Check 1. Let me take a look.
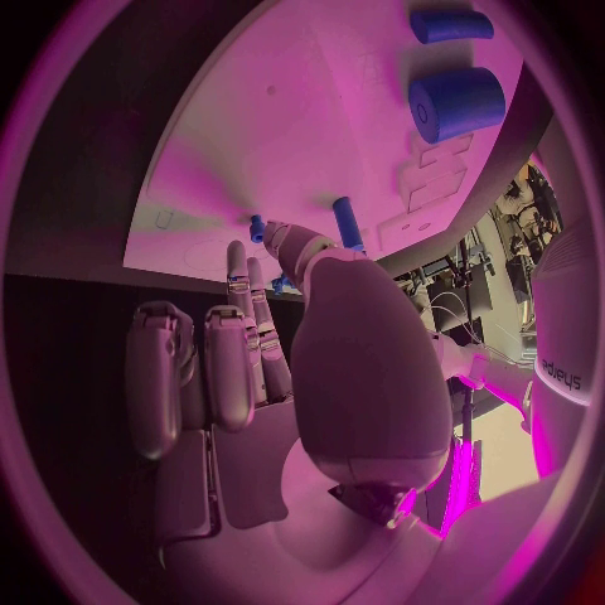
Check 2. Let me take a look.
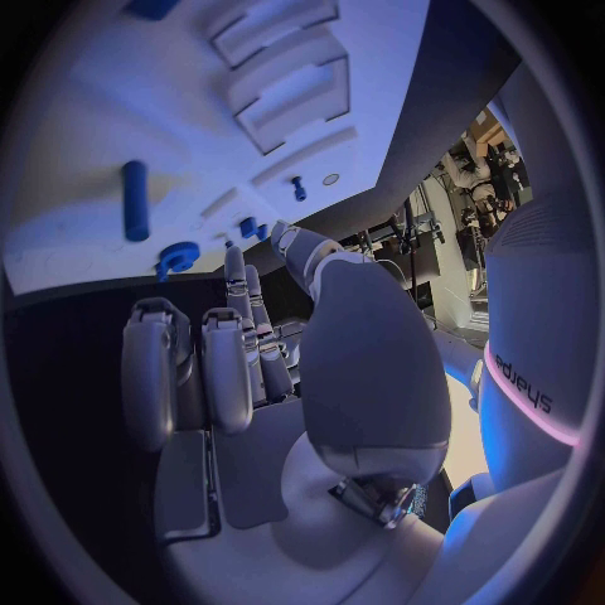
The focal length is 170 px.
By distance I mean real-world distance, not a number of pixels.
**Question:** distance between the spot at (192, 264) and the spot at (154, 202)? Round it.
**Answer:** 12cm

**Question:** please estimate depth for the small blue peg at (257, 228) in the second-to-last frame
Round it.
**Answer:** 12cm

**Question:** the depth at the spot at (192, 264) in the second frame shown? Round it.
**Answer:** 22cm

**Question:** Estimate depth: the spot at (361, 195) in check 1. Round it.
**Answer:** 15cm

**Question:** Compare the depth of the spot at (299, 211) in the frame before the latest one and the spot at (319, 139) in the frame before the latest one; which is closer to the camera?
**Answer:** The spot at (319, 139) in the frame before the latest one

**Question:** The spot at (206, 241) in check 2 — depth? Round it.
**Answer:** 23cm

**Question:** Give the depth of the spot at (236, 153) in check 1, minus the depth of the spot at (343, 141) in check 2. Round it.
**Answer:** -5cm

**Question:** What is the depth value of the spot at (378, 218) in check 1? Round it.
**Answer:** 19cm

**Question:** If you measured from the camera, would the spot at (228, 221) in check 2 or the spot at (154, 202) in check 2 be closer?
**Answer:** The spot at (154, 202) in check 2

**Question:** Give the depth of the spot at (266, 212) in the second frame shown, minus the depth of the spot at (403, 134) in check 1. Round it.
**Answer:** 13cm

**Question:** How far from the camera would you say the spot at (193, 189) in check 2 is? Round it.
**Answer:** 12cm

